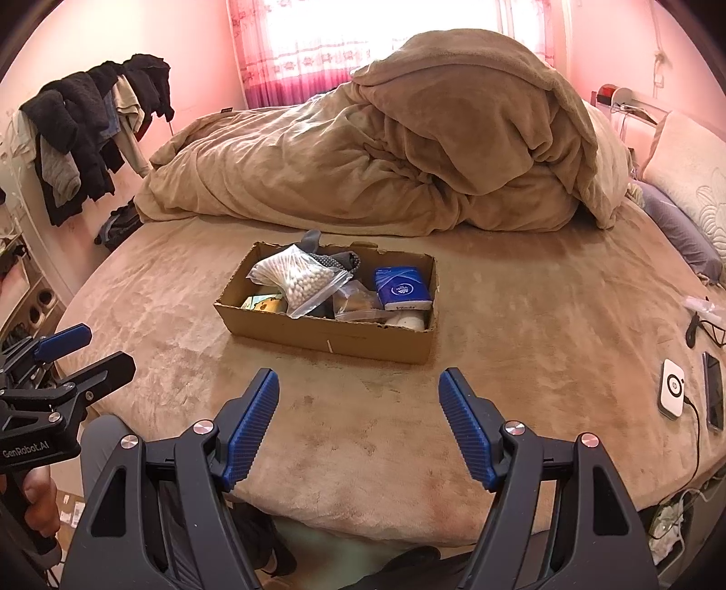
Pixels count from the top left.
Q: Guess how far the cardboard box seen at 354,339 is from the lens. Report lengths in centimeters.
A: 28.9cm
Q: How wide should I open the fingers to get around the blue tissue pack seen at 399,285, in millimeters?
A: 58mm
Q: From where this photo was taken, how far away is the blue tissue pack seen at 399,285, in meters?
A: 0.316m
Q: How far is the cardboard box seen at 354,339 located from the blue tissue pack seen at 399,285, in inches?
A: 3.2in
